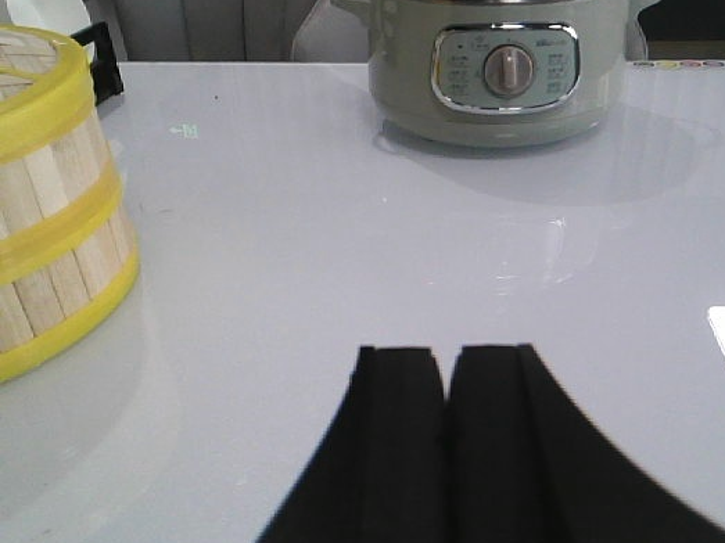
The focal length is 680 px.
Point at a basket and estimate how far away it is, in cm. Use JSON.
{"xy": [70, 252], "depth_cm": 37.9}
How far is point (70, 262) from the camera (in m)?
0.380
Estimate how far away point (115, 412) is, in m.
0.346
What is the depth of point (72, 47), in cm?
40.6
